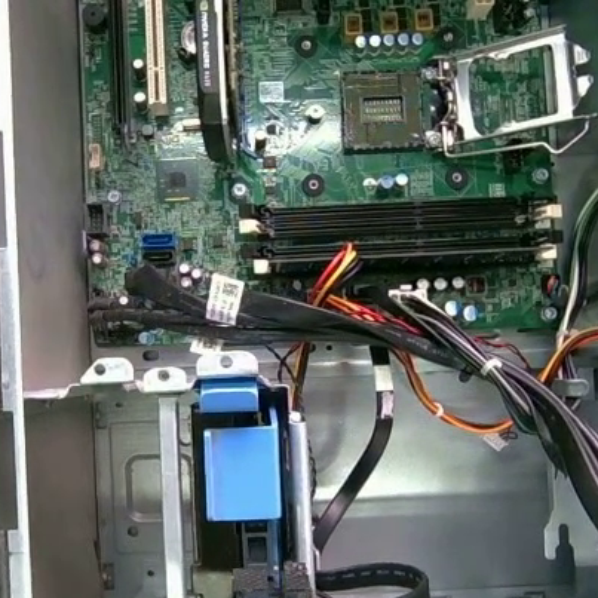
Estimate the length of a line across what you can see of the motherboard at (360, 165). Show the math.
True size: about 24.2 cm
Opposite edges: (86, 165), (551, 165)
Apparent size = 551 - 86 = 465 px
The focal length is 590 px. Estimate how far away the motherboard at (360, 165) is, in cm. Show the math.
Distance = focal length * true size / apparent size = 590 * 24.2 / 465 = 30.7 cm
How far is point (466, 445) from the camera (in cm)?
32.1
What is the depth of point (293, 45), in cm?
31.0
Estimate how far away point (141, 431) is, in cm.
32.0
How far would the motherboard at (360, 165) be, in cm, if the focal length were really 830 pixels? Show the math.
Distance = focal length * true size / apparent size = 830 * 24.2 / 465 = 43.2 cm
